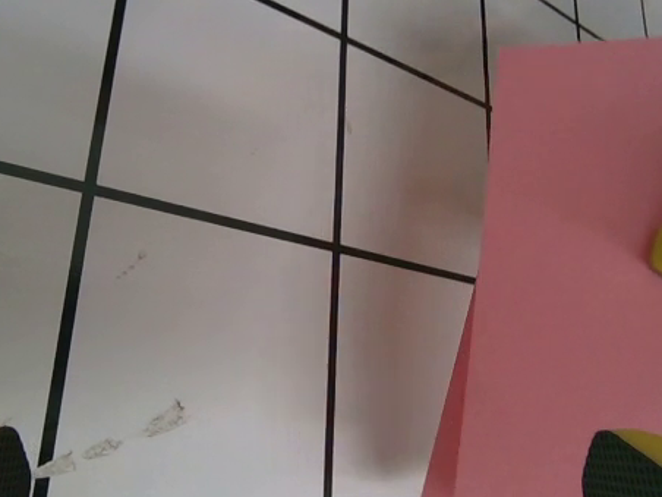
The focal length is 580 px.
range to point x=612, y=189 (centimetres): 18.3
point x=618, y=151 camera distance (centimetres): 18.6
farther from lens, point x=453, y=315 or point x=163, y=137: point x=453, y=315
closest between point x=69, y=34 and point x=324, y=226: point x=69, y=34
point x=300, y=134 distance from viewpoint (centimetres): 23.8
